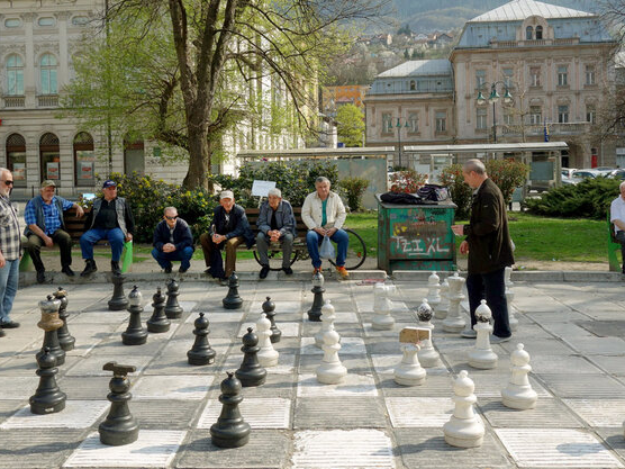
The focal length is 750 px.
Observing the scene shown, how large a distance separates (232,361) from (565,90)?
79.8 m

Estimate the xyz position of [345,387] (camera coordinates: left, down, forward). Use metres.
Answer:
(-0.26, 1.22, 5.95)

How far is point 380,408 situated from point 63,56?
4913cm

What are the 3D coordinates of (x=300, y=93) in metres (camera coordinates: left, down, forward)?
(0.31, -3.65, 19.34)

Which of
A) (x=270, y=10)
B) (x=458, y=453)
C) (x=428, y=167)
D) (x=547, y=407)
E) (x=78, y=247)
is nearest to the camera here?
(x=458, y=453)

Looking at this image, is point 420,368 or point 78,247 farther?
point 78,247

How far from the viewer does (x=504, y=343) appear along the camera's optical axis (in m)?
7.57

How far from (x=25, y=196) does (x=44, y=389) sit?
48.4 meters

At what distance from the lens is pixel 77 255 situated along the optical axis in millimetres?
14308

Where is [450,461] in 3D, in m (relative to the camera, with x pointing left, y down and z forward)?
(-0.81, 1.34, 4.39)

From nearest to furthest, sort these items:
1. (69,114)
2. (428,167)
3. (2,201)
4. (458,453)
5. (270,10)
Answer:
1. (458,453)
2. (2,201)
3. (270,10)
4. (428,167)
5. (69,114)

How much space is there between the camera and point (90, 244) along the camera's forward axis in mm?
11932

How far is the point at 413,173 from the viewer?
24279mm

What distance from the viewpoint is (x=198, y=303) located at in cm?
1004

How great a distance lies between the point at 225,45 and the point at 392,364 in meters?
13.4

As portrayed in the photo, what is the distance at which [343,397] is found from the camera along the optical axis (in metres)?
5.67

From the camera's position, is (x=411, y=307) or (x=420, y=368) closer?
(x=420, y=368)

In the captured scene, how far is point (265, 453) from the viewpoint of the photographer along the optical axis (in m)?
4.51

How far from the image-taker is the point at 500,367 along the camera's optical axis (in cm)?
658

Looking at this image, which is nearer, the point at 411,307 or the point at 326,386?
the point at 326,386

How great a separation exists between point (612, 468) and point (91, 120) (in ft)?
114

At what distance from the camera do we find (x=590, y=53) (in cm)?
7916

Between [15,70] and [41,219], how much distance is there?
43.5 metres
